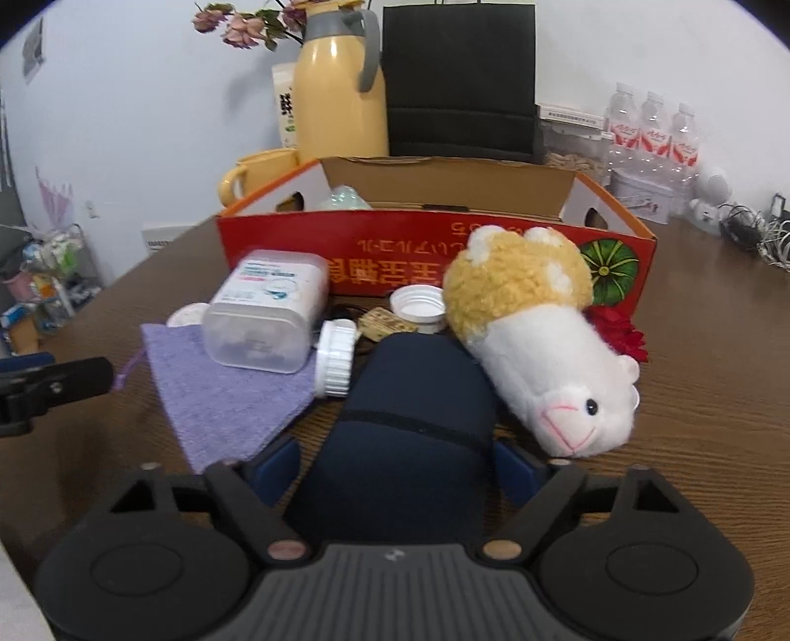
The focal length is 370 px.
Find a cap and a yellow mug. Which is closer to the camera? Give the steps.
Cap: pixel (338, 335), depth ≈ 17.8 cm
Yellow mug: pixel (256, 170), depth ≈ 45.2 cm
Compare the depths: 17.8 < 45.2
Closer: cap
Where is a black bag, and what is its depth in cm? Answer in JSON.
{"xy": [459, 65], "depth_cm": 43.4}
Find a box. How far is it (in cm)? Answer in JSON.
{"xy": [459, 188], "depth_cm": 40.9}
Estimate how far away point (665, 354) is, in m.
0.21
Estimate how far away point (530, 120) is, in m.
0.45
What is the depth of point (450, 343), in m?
0.19
